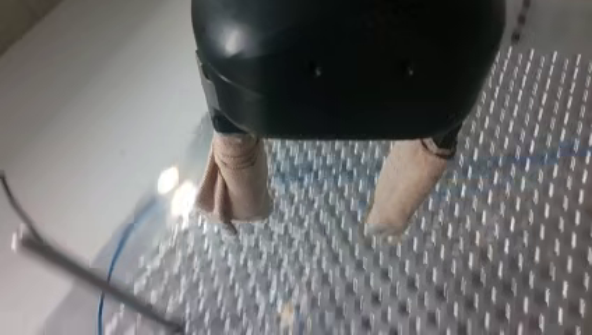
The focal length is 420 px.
The estimated depth of pixel (159, 80) from the camera is 537 mm.
The camera is separated from pixel (101, 88) by 556 mm.
From where the picture was taken, pixel (499, 59) is about 418 mm away.
The picture puts pixel (510, 162) at a depth of 347 mm.
In camera coordinates, pixel (353, 201) has a depth of 360 mm.
The distance between the camera and pixel (391, 320) comes out to 295 mm.
The z-distance from the camera to pixel (494, 291) is 291 mm.
The real-world distance between pixel (391, 320) and pixel (353, 201) is approximately 104 mm.
